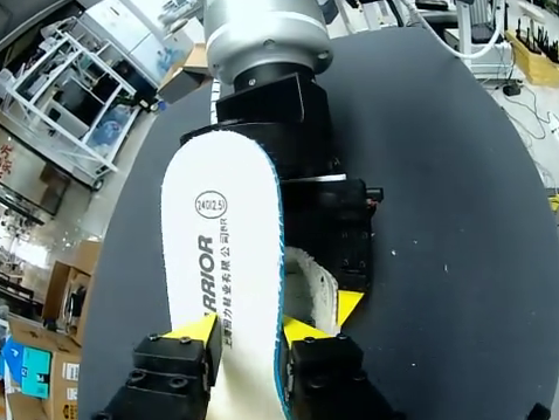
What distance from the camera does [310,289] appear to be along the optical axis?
167mm

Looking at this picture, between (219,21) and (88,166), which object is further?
(88,166)

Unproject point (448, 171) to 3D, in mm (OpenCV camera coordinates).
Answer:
(167, -40, 200)

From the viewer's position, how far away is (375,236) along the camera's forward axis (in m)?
0.205

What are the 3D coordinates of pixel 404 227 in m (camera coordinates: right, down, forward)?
(0.110, 0.014, 0.197)

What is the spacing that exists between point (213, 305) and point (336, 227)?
99mm

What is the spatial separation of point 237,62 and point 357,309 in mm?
204

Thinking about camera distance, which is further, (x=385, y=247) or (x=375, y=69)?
(x=375, y=69)

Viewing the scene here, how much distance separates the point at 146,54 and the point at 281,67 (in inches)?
157.04

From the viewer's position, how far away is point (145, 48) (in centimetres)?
276.2

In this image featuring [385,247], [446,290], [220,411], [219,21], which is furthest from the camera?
[385,247]

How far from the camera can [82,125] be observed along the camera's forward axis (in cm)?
194.5

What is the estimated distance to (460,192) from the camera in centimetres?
18.6

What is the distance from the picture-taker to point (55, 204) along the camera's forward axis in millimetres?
2387

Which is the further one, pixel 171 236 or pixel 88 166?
pixel 88 166

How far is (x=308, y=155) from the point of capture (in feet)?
0.450

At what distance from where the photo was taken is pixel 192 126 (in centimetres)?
44.2

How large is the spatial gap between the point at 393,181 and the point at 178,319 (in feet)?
0.700

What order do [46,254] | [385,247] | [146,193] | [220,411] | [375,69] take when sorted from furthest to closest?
[46,254]
[146,193]
[375,69]
[385,247]
[220,411]

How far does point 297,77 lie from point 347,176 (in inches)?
5.25

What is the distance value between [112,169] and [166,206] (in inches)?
115.28

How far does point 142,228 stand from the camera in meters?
0.359

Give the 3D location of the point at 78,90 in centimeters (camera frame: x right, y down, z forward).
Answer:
(-223.1, -145.7, 190.0)
